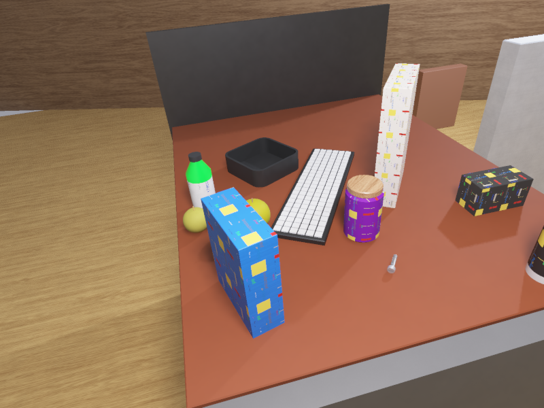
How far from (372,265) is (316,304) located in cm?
15.1

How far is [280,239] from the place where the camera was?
0.813 metres

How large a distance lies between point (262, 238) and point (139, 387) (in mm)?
1329

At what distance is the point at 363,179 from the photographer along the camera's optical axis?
74.9 centimetres

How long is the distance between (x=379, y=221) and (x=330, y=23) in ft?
3.040

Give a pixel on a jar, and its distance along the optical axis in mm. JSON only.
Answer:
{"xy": [363, 208], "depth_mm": 727}

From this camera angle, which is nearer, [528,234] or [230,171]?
[528,234]

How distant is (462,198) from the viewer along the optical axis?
858 millimetres

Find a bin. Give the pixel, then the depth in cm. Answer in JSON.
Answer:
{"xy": [261, 159], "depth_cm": 113.3}

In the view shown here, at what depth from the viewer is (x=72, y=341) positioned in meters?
1.707

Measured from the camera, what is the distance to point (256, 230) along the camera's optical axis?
1.727ft

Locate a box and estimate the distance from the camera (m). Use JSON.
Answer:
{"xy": [493, 190], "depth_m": 0.797}

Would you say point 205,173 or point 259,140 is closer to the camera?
point 205,173

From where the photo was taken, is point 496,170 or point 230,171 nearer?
point 496,170

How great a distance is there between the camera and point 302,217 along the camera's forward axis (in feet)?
2.780

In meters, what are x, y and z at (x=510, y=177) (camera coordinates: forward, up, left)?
(0.819, 0.061, -0.540)

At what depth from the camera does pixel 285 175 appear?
1042 millimetres

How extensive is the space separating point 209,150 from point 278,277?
2.475 ft

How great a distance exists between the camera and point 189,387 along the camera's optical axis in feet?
1.788

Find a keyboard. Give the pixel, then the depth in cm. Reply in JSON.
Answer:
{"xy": [314, 197], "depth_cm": 91.1}

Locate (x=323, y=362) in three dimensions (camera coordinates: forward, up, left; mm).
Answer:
(563, -247, -80)
